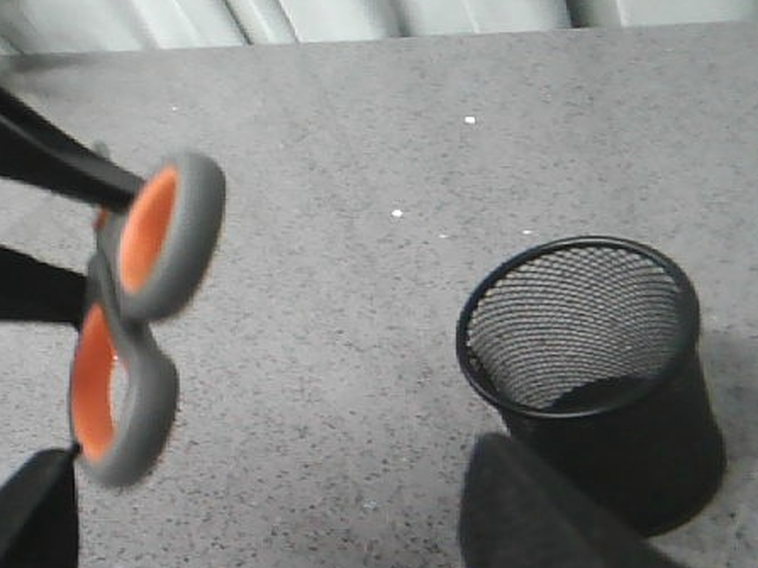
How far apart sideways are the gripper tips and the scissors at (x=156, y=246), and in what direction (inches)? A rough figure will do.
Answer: 1 in to the left
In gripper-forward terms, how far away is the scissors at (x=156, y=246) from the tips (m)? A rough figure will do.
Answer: Approximately 0.08 m
